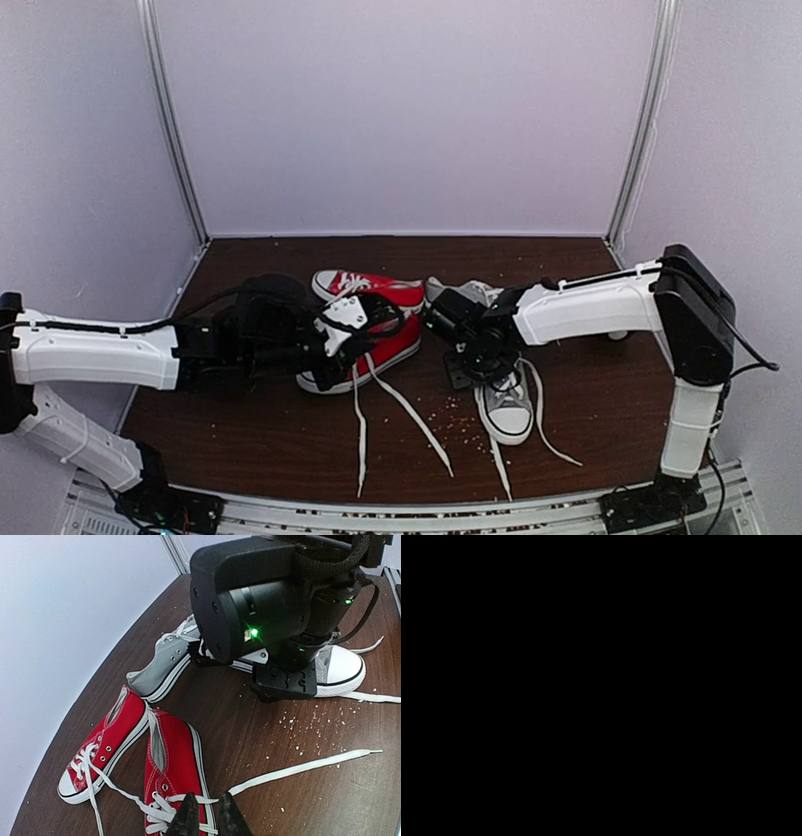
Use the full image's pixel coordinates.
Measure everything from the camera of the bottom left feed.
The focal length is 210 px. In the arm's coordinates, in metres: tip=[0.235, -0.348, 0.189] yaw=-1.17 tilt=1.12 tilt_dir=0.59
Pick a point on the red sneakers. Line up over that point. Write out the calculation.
Red sneakers: pixel (103, 749)
Spot straight below the gripper: (257, 817)
Offset right in the picture ≈ -0.229 m
Offset up in the picture ≈ 0.098 m
Picture right, in the arm's axes = (cos(yaw), sin(yaw)) = (cos(-1.17), sin(-1.17)) = (0.390, -0.921)
Picture up, in the arm's axes = (-sin(yaw), cos(yaw)) = (0.921, 0.390)
Move = offset right · picture right + offset up · picture up = -0.229 · (0.390, -0.921) + 0.098 · (0.921, 0.390) = (0.001, 0.249) m
Goal = tip + move = (0.235, -0.348) + (0.001, 0.249) = (0.236, -0.099) m
Distance to move = √(0.001² + 0.249²) = 0.249 m
Lined up before the move (within 0.02 m)? 0.249 ≥ 0.02, so no
